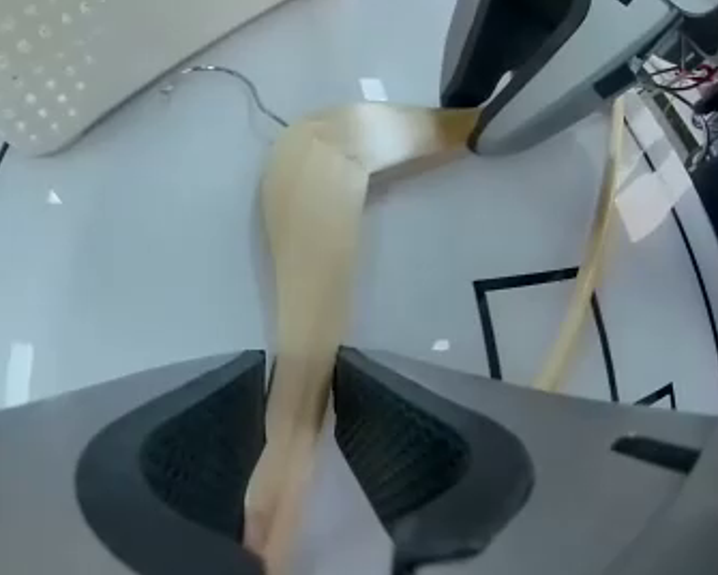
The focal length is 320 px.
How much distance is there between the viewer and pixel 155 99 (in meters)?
0.140

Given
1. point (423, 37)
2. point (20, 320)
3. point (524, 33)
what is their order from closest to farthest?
point (20, 320) < point (524, 33) < point (423, 37)

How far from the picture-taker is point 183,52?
135 millimetres

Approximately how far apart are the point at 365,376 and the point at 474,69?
155mm

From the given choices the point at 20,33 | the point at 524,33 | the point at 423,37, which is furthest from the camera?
the point at 423,37

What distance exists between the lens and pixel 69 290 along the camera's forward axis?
11.2cm

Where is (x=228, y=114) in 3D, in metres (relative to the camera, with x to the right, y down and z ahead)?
(-0.069, -0.090, 0.147)

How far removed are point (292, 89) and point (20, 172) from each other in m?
0.167

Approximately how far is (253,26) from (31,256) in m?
0.200

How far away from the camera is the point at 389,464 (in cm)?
9.8

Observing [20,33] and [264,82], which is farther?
[264,82]

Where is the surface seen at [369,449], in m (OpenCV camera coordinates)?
(0.004, 0.051, 0.104)

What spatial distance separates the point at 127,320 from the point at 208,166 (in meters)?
0.080

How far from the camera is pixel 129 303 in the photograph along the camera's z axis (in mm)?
117

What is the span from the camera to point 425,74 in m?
0.183

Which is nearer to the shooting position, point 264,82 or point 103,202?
point 103,202

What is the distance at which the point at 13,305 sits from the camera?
0.338 ft

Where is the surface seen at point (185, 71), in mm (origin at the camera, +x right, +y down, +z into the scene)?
(-103, -126, 148)

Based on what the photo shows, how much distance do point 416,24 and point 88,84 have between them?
232mm

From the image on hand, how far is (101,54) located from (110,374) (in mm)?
145

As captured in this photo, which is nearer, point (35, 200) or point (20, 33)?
point (20, 33)

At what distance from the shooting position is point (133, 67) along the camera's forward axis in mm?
115

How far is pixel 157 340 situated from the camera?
0.117 meters
